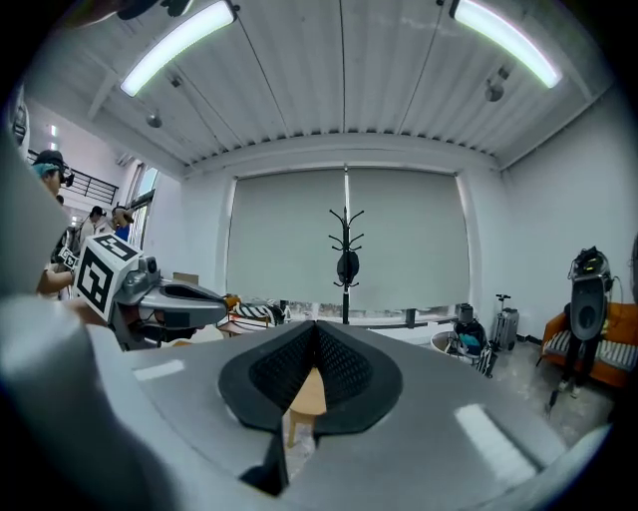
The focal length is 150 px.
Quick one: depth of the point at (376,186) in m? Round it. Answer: 1.8m
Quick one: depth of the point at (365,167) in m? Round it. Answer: 1.8m
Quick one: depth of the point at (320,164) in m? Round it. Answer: 1.9m
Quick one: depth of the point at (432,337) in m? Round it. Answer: 1.2m
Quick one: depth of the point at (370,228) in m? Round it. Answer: 1.8m
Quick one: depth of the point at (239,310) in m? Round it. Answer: 1.3m
